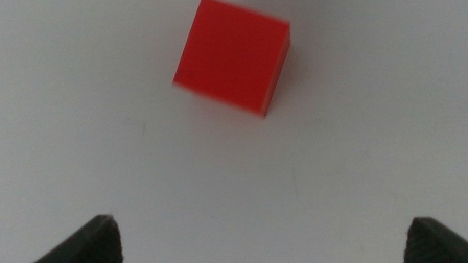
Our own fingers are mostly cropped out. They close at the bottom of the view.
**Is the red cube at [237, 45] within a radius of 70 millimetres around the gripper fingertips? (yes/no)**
no

